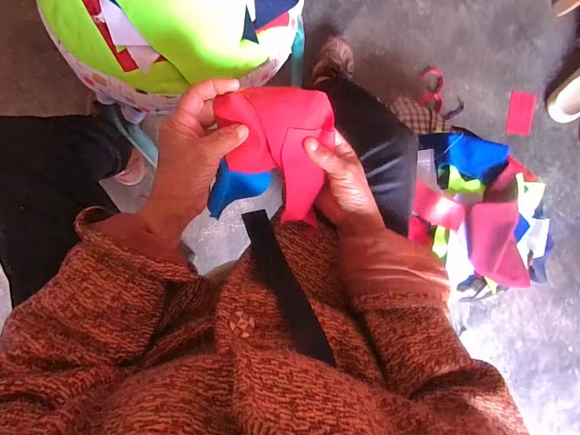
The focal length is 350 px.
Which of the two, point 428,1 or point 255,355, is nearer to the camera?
point 255,355

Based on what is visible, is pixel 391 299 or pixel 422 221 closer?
pixel 391 299

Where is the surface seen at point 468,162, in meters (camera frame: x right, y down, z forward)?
(0.318, -0.098, 0.633)

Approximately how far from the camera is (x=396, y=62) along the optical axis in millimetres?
841

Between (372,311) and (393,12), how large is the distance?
0.772 metres

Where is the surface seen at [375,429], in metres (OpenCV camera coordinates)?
(0.056, 0.139, 0.231)

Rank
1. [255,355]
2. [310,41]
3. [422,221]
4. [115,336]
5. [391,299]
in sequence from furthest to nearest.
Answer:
1. [310,41]
2. [422,221]
3. [391,299]
4. [115,336]
5. [255,355]

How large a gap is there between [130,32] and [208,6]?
0.286 ft

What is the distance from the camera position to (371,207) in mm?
397

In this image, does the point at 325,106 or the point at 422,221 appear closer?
the point at 325,106

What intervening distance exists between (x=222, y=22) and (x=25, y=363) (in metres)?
0.365

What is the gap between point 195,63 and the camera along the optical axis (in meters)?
0.376

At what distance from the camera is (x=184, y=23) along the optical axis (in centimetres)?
36.5

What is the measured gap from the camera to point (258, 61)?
1.296 ft

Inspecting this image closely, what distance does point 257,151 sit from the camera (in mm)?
352

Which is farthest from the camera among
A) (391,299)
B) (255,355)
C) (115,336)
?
(391,299)

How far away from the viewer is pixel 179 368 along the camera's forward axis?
24.0cm

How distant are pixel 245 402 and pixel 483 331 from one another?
855mm

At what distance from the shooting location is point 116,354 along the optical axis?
295 mm

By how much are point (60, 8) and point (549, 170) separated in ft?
3.355

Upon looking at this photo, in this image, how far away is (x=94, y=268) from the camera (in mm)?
289

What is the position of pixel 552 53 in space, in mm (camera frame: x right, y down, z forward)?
(643, -404, 880)

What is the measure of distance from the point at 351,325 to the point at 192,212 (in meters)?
0.195
